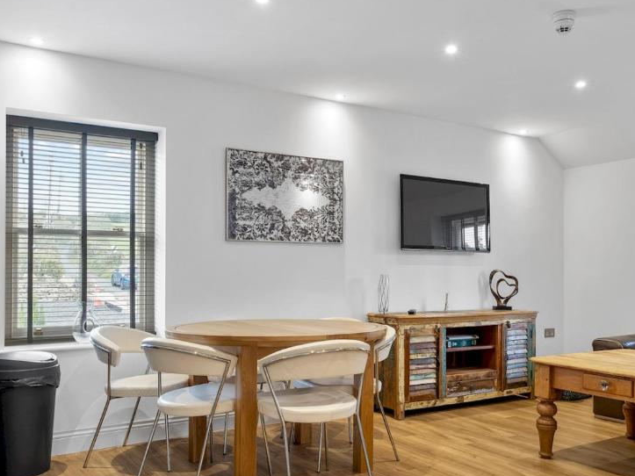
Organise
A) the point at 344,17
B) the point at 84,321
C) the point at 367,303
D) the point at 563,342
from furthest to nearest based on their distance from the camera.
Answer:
the point at 563,342 → the point at 367,303 → the point at 84,321 → the point at 344,17

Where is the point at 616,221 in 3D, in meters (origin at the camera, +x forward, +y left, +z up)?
(6.36, -3.06, 0.17)

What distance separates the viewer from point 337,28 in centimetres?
383

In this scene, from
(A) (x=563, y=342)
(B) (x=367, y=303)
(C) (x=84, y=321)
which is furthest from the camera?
(A) (x=563, y=342)

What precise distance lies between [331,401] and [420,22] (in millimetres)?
2203

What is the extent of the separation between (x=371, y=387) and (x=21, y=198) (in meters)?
2.64

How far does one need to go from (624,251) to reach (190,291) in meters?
4.32

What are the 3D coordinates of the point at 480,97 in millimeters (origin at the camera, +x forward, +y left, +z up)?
(5241, -1357, 1169)

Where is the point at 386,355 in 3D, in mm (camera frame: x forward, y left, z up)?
(3866, -420, -718)

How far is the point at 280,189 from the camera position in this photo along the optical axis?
508 cm

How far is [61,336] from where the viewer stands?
4.47 m

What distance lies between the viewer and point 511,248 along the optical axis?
643 centimetres

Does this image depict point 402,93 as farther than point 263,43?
Yes

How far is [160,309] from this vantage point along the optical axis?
186 inches

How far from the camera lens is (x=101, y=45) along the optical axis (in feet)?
13.7

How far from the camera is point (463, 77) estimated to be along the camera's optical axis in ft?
15.6

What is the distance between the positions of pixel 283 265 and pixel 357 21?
2.08 meters

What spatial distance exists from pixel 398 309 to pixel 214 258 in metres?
1.78

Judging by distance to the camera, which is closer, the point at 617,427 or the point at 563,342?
the point at 617,427

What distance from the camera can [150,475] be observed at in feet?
12.1

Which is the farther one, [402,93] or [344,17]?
[402,93]

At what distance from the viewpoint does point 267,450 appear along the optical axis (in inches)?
138

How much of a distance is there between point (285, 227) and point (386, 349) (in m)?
1.63
